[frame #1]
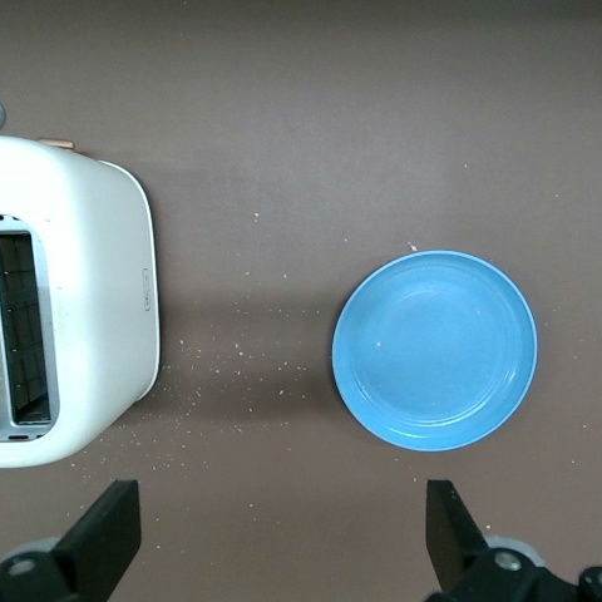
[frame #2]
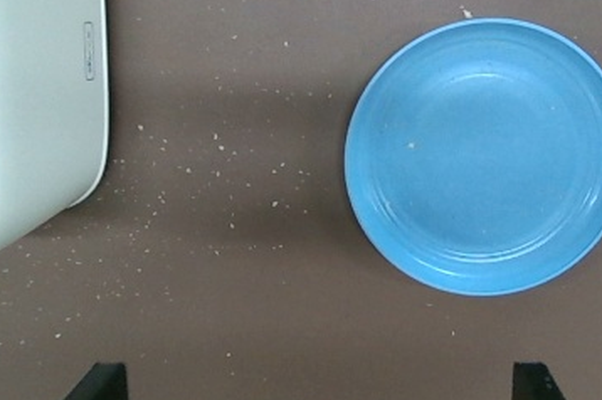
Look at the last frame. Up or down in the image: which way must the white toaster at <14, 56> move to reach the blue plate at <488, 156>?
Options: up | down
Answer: down
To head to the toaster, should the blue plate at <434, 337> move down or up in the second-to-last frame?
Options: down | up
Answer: up
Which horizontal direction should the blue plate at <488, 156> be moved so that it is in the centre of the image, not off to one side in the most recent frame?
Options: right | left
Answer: left
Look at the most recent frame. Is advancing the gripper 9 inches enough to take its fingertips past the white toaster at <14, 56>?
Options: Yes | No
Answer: Yes
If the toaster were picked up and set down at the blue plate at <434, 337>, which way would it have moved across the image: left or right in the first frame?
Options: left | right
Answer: right
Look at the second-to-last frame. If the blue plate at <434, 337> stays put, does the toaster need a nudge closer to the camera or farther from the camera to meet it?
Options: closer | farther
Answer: farther
